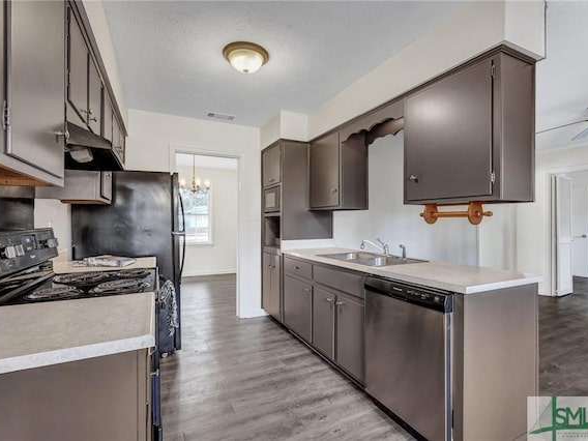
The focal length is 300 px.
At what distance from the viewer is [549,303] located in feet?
14.6

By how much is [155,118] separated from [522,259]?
6059mm

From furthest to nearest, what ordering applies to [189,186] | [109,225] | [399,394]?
[189,186] > [109,225] > [399,394]

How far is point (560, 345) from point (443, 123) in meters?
2.72

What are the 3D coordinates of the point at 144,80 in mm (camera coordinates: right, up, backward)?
(-1391, 1306, -2875)

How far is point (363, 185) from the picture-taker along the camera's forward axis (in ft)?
10.5

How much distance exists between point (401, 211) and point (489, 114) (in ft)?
5.54

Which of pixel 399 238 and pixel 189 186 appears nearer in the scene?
pixel 399 238

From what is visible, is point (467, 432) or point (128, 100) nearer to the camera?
point (467, 432)

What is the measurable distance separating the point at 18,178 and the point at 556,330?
4750 mm

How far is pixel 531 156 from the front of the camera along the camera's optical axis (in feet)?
5.81

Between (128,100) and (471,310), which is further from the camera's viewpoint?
(128,100)

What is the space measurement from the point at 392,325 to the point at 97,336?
5.13 feet

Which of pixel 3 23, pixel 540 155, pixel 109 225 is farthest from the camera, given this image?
pixel 540 155

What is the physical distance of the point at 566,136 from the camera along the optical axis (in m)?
4.40

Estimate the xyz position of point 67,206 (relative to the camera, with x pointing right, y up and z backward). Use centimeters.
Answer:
(-190, 12, -262)

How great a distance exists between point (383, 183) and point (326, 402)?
2.32 m

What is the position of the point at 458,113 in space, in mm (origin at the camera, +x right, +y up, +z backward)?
(1025, 668, -1869)

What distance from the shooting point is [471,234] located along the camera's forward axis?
3.11m

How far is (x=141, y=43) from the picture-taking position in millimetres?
2299

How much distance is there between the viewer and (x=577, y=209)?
6777 mm

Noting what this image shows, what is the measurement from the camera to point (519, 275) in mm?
1709

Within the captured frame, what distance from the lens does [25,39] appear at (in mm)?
900
